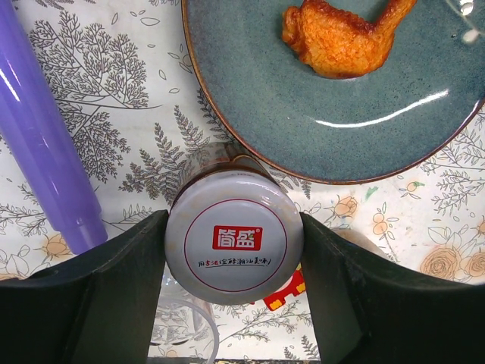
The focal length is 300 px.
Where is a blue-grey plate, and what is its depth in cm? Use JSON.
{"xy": [361, 129], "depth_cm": 20.7}
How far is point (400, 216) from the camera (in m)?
0.247
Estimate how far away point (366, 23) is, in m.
0.175
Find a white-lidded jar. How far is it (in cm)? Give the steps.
Location: (235, 233)
Endpoints: (172, 207), (301, 248)
Size in pixels = √((301 - 172)² + (248 - 207)²) = 135 px
Real size ≈ 5.8 cm
Distance from the camera = focal length · real size / size in pixels = 300 · 5.8 / 135 = 12.9 cm
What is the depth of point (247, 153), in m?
0.202
